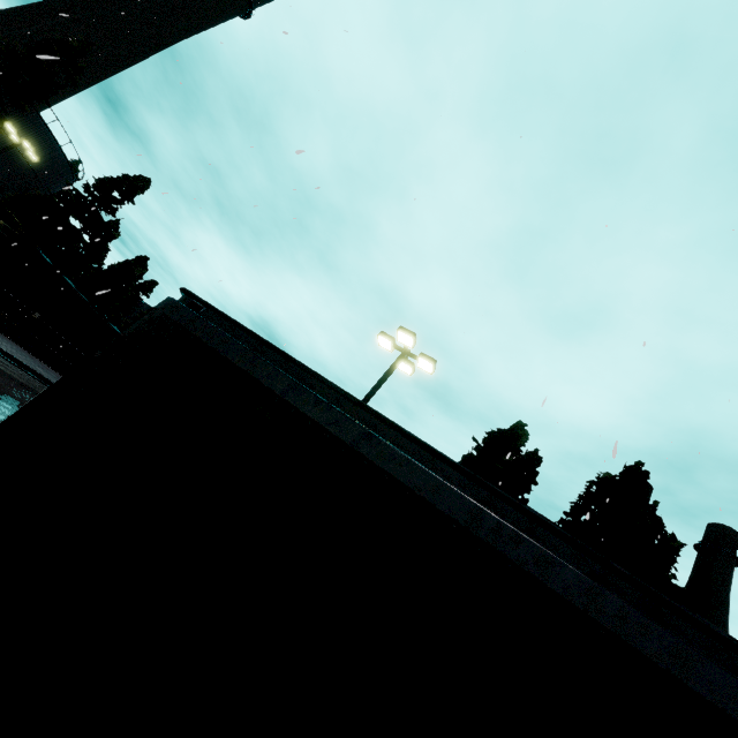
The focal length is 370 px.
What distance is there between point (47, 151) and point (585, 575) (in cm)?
4812

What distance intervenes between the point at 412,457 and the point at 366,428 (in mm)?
239

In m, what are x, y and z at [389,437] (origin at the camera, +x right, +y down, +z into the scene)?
(0.09, 0.31, 1.68)

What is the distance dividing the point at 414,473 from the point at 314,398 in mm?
585

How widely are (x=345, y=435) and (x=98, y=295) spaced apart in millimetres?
63067

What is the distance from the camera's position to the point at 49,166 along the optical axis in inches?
1348

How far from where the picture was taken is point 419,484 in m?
1.50

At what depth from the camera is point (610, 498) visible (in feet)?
51.1

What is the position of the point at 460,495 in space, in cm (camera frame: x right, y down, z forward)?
(37, 50, 147)

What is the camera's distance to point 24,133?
102 feet

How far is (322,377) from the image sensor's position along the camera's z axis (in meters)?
1.82

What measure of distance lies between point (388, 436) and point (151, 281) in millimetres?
78341

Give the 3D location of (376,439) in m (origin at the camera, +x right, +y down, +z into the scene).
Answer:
(0.03, 0.31, 1.62)

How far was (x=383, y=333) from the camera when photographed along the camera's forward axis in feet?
45.2

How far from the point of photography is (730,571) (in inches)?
1330

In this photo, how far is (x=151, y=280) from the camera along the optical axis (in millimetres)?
67312

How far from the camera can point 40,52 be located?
1093 inches

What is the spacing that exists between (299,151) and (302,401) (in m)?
2.07
